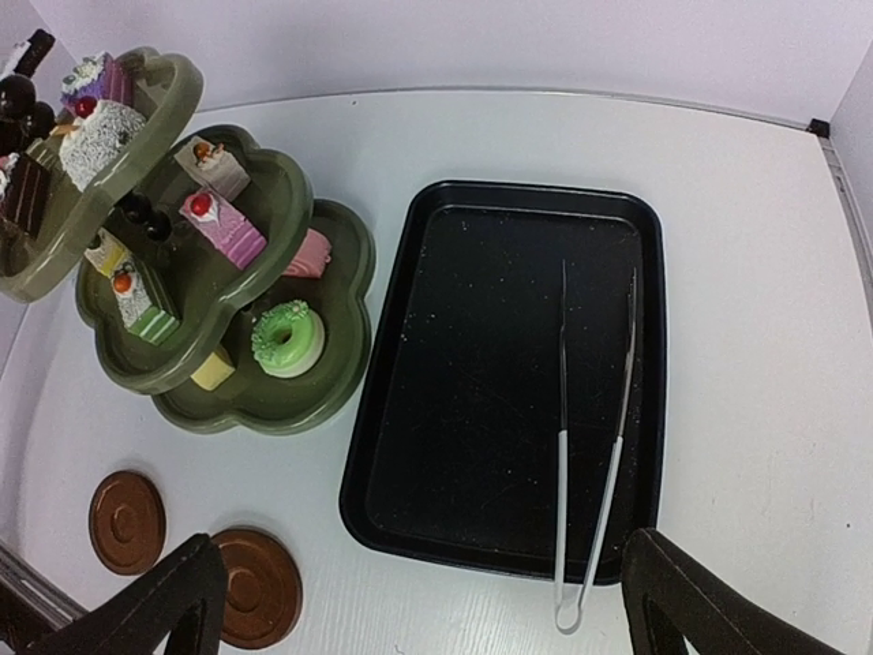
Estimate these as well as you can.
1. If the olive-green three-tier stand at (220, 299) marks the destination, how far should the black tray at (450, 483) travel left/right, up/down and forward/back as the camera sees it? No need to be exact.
left by 15 centimetres, then up by 14 centimetres, then back by 7 centimetres
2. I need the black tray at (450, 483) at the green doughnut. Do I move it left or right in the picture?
left
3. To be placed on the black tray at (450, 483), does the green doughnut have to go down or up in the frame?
down
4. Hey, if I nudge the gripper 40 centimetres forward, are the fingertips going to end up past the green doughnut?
yep
